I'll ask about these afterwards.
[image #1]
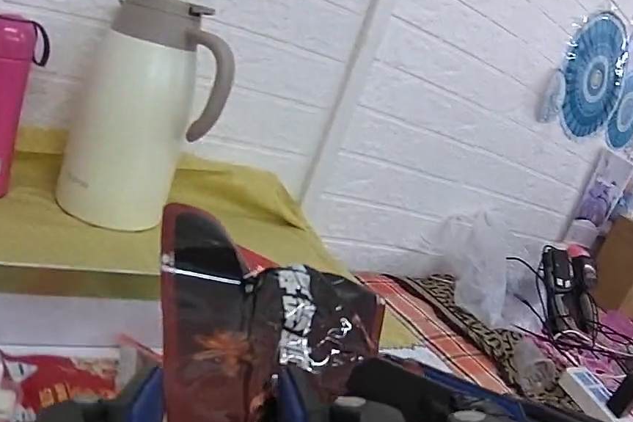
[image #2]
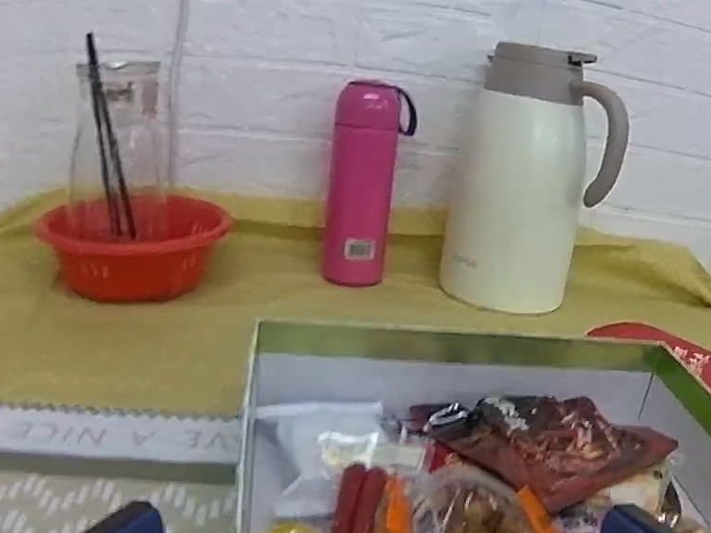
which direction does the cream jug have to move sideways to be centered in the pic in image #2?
Left
